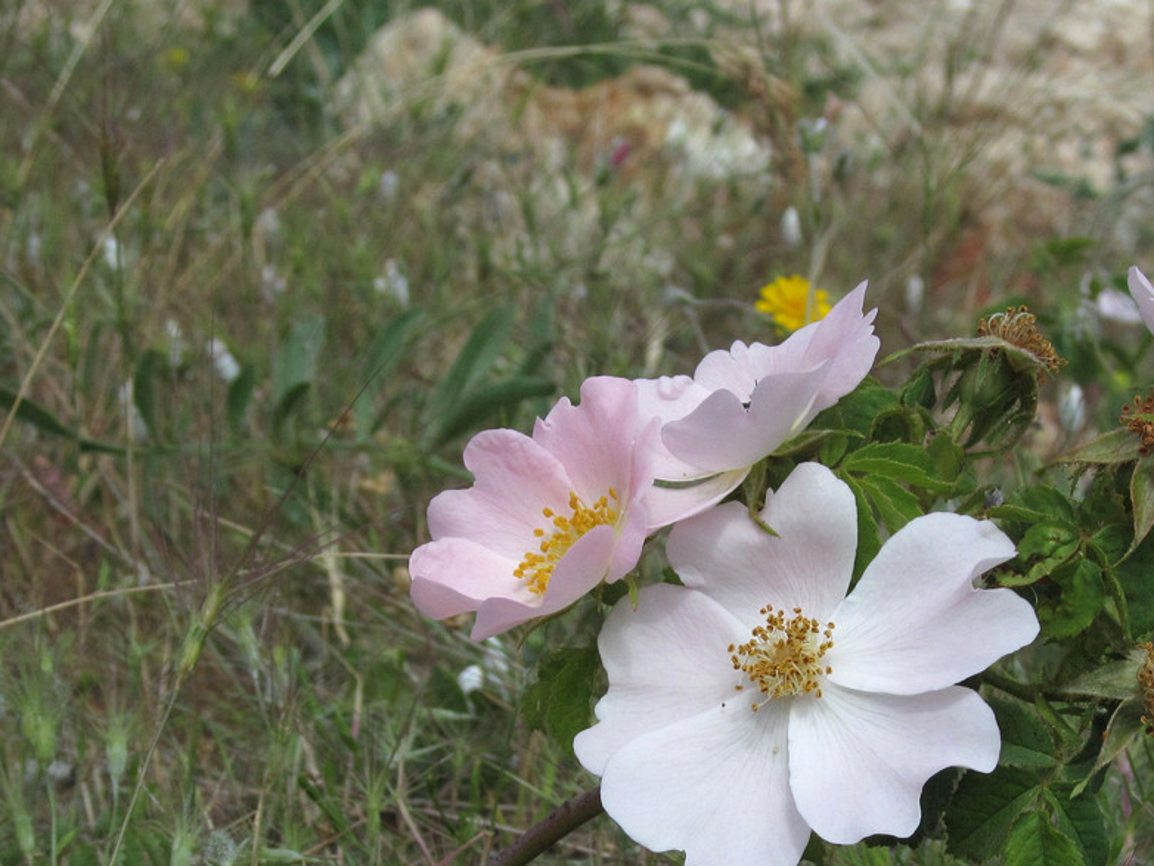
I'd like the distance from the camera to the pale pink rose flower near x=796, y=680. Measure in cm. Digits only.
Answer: 22.9
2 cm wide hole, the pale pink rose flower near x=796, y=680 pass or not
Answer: no
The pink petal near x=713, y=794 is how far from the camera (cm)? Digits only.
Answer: 22.3
